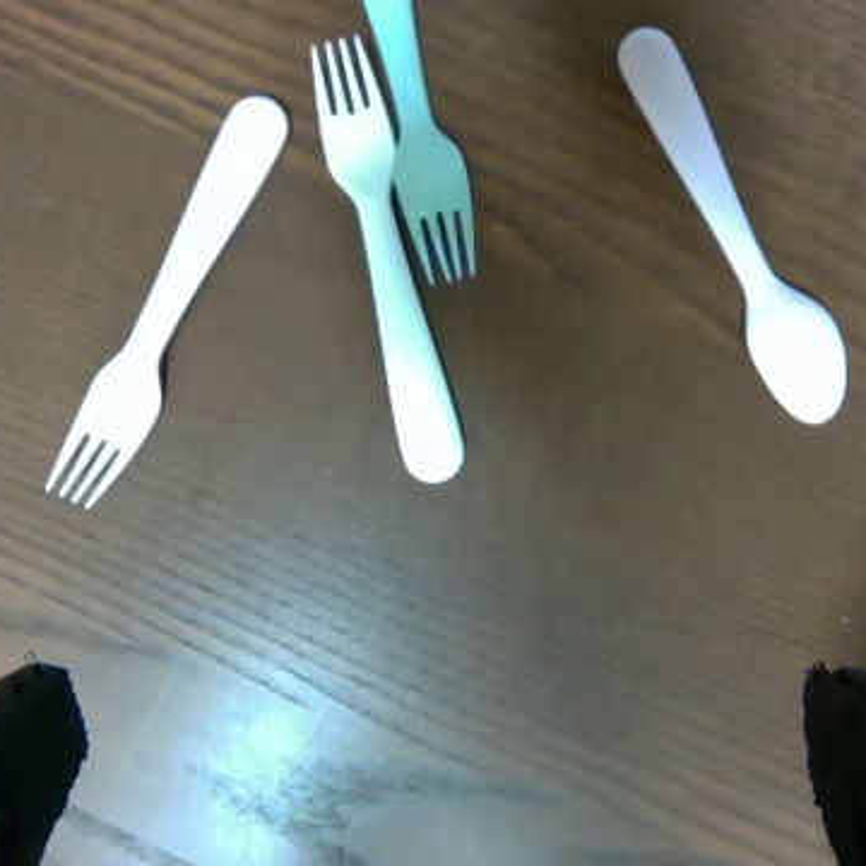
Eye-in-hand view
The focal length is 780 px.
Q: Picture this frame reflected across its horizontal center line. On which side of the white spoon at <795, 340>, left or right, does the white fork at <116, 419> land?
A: left
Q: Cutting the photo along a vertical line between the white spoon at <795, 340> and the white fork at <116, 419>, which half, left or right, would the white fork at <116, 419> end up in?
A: left
